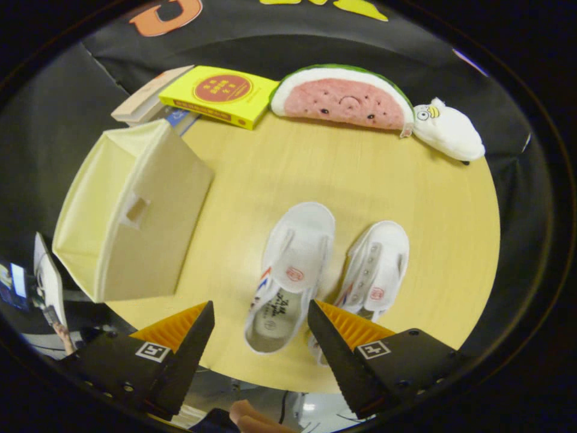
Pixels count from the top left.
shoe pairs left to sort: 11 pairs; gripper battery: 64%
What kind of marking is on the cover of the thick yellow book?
It has a red oval with yellow lettering in it.
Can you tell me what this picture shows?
A gripper reaches over a round wooden table holding a pair of white shoes, a cream fabric box, some books, a watermelon-slice plush and a white plush toy.
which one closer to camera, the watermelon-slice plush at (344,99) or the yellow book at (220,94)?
Out of the watermelon-slice plush at (344,99) and the yellow book at (220,94), closest to the camera is the watermelon-slice plush.
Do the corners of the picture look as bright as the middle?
No, the corners are black, while the middle is brightly lit.
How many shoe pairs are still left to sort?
11 pairs
